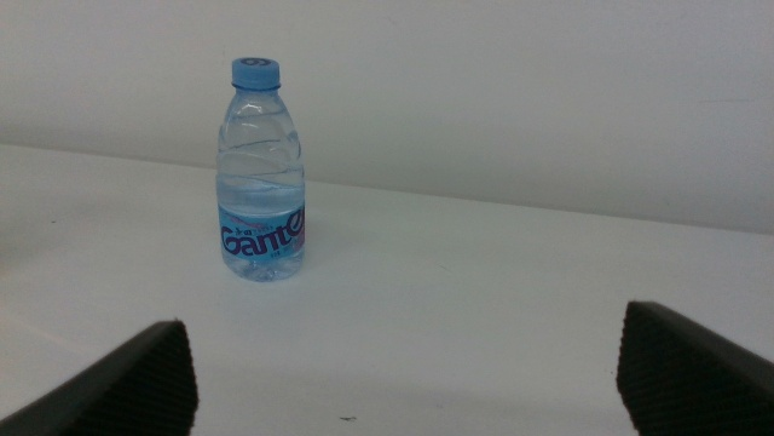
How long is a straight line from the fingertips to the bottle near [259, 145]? 28.8 centimeters
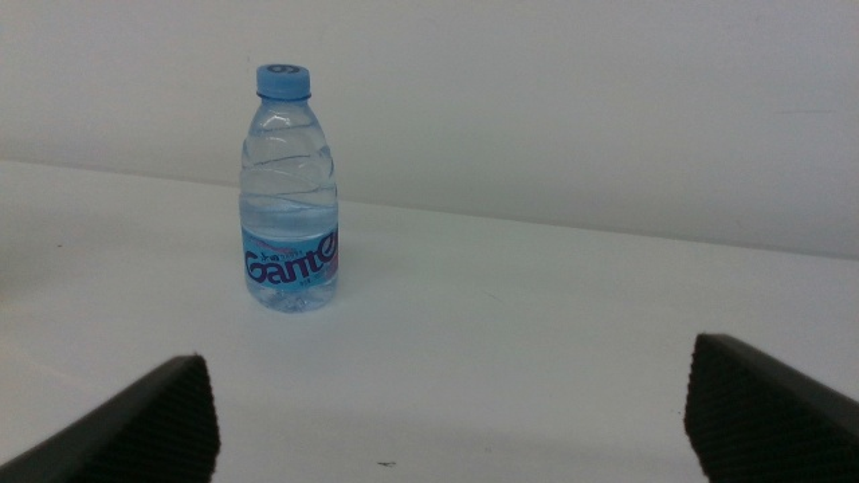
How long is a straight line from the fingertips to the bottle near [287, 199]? 28.9 centimeters
